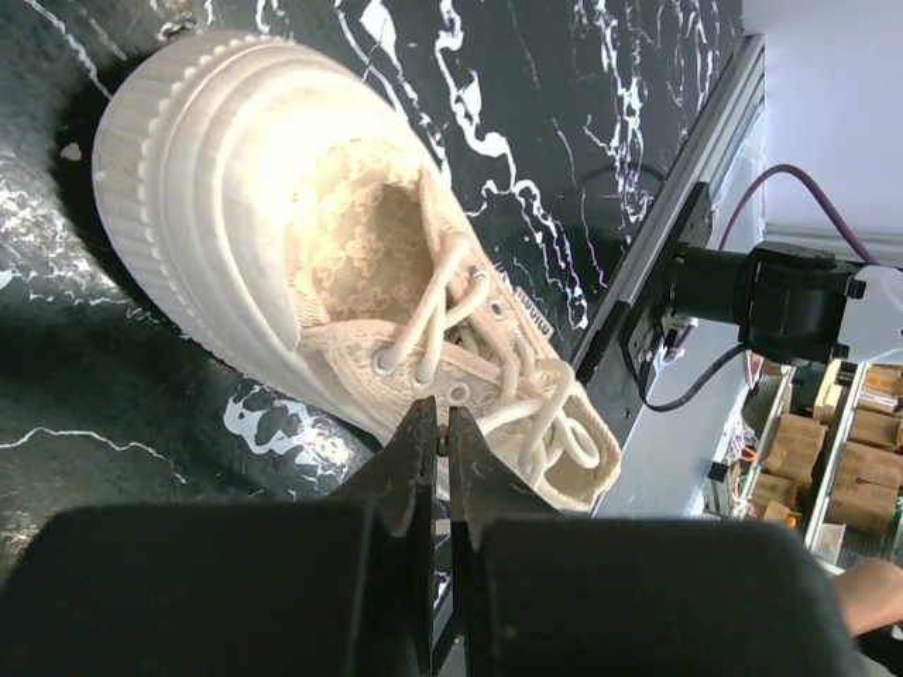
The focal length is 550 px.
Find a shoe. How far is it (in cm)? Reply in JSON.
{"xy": [280, 212], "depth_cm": 13.7}
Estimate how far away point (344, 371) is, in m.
0.168
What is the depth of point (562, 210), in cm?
34.5
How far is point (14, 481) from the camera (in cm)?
15.0
